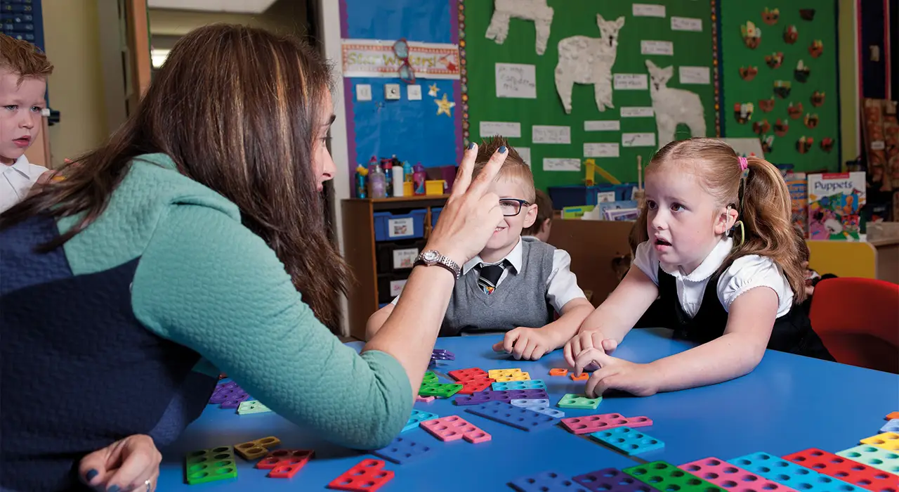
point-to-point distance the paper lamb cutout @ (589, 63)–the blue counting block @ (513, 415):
2.90 meters
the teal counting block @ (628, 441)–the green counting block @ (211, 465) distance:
0.36 meters
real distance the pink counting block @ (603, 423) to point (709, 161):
0.50 meters
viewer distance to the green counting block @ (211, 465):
0.85 meters
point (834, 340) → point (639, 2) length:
2.61 meters
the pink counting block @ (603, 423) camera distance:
0.91 meters
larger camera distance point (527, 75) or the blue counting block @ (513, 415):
Point (527, 75)
